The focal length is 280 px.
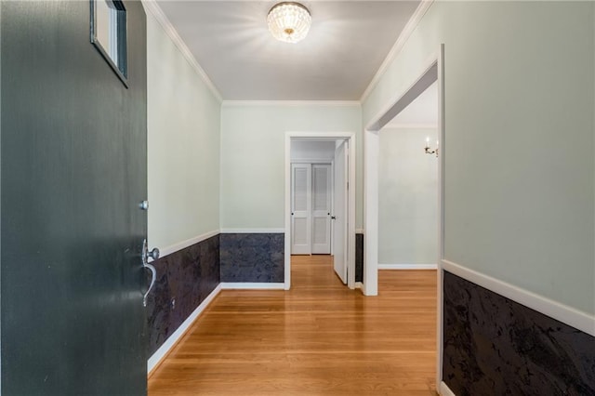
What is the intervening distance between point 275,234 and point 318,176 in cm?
286

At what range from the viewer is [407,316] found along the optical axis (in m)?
2.76

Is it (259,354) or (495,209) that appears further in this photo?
(259,354)

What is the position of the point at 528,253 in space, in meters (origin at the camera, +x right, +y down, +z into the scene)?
(0.84, 0.20, 1.00)

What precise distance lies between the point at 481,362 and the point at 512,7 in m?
1.50

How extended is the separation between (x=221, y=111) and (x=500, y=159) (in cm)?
321

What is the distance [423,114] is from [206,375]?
4107 mm

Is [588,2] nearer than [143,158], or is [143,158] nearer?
[588,2]

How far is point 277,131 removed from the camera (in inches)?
142

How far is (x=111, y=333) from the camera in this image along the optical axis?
2.78ft

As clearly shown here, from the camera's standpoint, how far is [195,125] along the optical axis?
2.68 metres

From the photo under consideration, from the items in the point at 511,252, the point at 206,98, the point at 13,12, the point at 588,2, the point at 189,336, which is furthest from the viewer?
the point at 206,98

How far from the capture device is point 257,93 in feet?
10.9

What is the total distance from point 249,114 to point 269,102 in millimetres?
299

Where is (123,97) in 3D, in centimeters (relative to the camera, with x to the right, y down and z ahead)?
(-59, -34, 93)

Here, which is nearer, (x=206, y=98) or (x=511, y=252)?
(x=511, y=252)

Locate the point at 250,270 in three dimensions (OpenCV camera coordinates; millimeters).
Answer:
(-609, 935, 3582)

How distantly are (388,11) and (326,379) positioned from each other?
2474 millimetres

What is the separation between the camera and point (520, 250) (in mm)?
1041

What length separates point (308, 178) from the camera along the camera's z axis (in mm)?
6160

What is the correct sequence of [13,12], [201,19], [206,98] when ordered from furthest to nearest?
[206,98] → [201,19] → [13,12]

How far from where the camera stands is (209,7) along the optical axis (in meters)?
1.84

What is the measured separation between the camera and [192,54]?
2.44 metres
